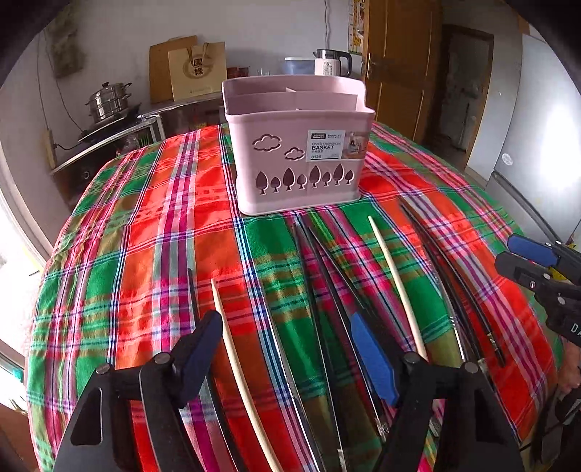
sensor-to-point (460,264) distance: 18.9 cm
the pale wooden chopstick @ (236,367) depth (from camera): 13.2 cm
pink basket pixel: (298,145)
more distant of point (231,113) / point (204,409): point (231,113)
